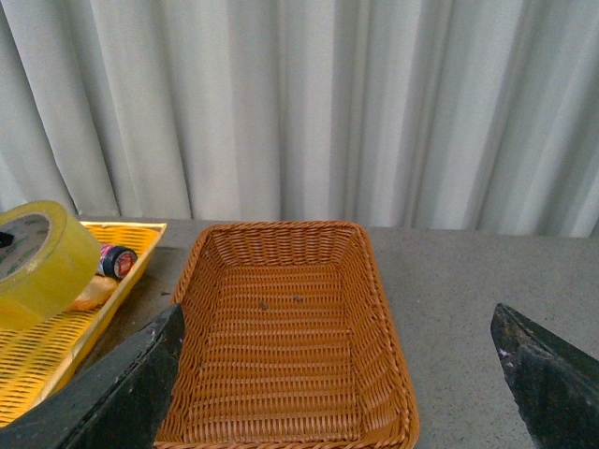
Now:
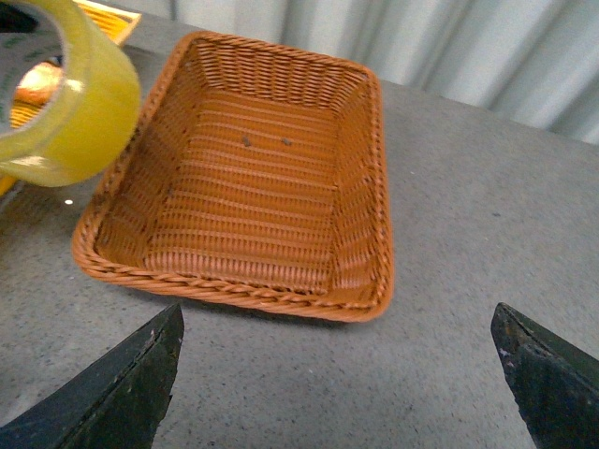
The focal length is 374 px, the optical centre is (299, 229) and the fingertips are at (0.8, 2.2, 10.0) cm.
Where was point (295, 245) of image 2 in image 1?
[321, 394]
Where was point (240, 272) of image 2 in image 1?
[273, 432]
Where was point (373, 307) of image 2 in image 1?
[403, 441]
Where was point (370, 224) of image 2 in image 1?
[384, 358]
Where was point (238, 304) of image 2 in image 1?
out of view
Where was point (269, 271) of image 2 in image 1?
[300, 425]
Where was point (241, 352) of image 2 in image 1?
out of view
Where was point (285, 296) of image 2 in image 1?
[316, 445]
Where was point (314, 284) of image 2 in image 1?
[347, 431]
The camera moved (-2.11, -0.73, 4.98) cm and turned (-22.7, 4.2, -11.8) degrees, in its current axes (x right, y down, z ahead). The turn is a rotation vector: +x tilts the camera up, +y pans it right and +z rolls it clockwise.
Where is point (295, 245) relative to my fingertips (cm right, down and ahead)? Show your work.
Match in image 1: (321, 394)
Lens distortion: small
Without the rotation = (321, 394) rotated by (22.7, -4.2, 11.8) degrees = (276, 235)
Disparity in x = 276 - 295 = -19 px
Pixels from centre = 276 - 299 = -23 px
Depth = (focal length × move right - pixels from centre × move ahead) / disparity = (374 × (-2.11) - (-23) × 4.98) / (-19) = (-789.14 - (-114.54)) / (-19) = -674.6 / (-19) = 35.5 cm
Right of the camera = (x - centre x) × depth / focal length = (295 - 299) × 35.5 / 374 = -0.4 cm
Down from the camera = (y - centre y) × depth / focal length = (245 - 229) × 35.5 / 374 = 1.5 cm
Offset = (right, down, depth) - fingertips = (-0.4, 1.5, 35.5) - (0.8, 2.2, 10.0) = (-1.2, -0.7, 25.5) cm
Between the fingers? no
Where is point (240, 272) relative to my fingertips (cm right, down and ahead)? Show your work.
Match in image 1: (273, 432)
Lens distortion: small, but there's too little parallax to triangulate reliably
Estimated depth ≈ 32.6 cm
Right of the camera = (x - centre x) × depth / focal length = (240 - 299) × 32.6 / 374 = -5.1 cm
Down from the camera = (y - centre y) × depth / focal length = (272 - 229) × 32.6 / 374 = 3.7 cm
Offset = (right, down, depth) - fingertips = (-5.1, 3.7, 32.6) - (0.8, 2.2, 10.0) = (-5.9, 1.5, 22.6) cm
Between the fingers? no
